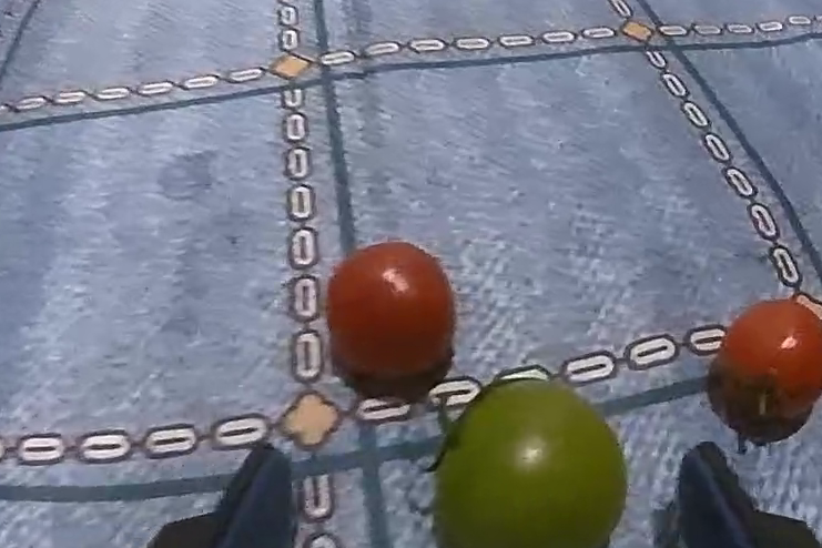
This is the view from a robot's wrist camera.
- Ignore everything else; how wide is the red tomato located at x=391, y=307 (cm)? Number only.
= 2.6
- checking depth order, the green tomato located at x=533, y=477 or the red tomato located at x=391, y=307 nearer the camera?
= green tomato
